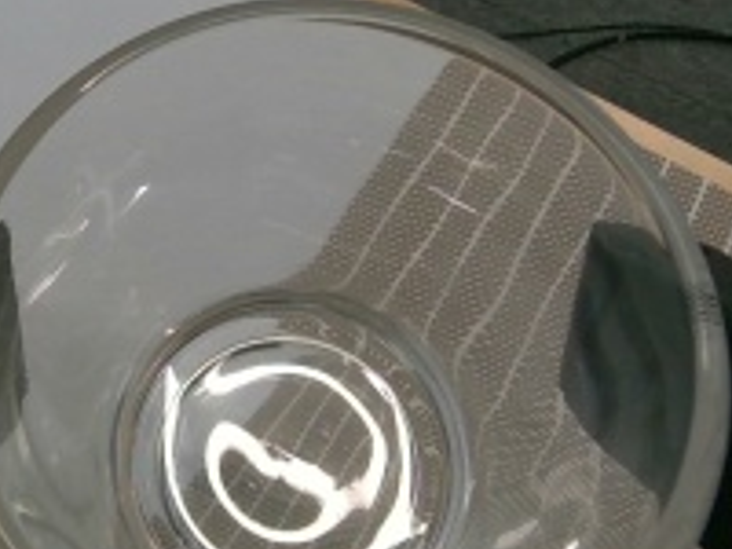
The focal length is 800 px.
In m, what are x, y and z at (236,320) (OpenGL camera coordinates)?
(-0.026, -0.009, -0.156)

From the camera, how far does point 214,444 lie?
0.142 meters

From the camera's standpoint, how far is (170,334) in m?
0.150

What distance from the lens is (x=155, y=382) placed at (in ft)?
0.482

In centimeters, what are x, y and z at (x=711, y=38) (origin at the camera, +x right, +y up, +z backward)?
(50.1, 35.1, -125.7)

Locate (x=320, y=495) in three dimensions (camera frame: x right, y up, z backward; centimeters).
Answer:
(-0.8, -3.7, -13.7)

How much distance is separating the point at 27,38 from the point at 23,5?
1.6 cm

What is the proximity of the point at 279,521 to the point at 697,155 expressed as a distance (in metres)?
0.210

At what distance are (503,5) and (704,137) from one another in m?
0.333

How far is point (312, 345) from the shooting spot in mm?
156

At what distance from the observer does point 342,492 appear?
0.452 feet

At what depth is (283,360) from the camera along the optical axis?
0.154m

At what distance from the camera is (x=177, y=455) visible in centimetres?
14.0

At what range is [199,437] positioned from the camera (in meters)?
0.142

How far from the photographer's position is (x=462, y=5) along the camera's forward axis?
1.203 meters
